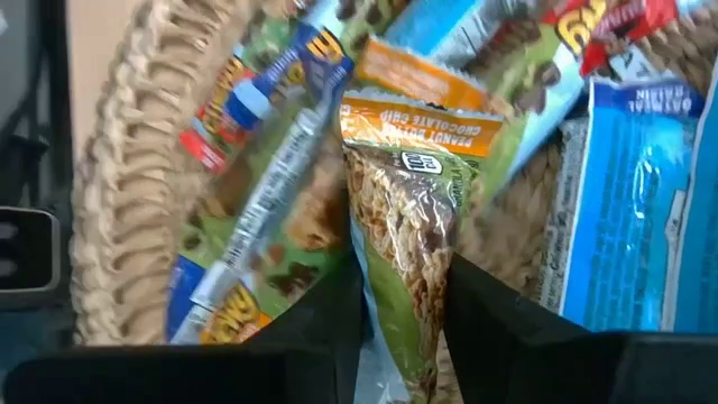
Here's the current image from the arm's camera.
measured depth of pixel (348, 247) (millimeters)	104
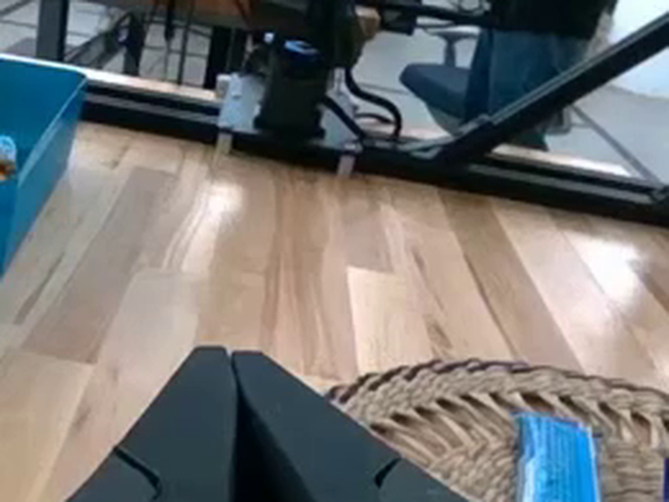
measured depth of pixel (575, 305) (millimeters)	604
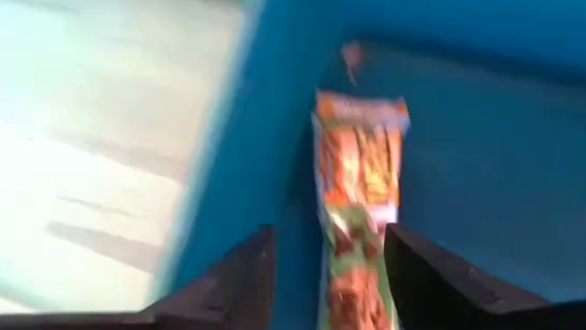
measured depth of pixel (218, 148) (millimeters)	101
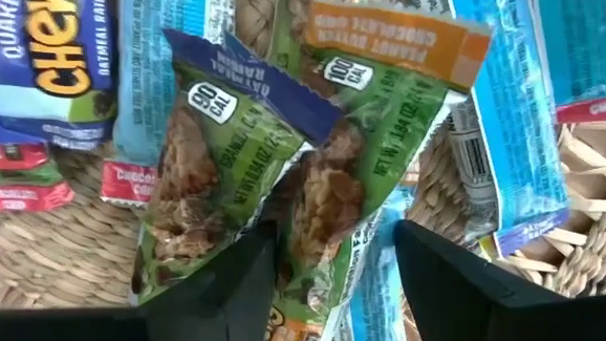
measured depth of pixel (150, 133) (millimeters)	97
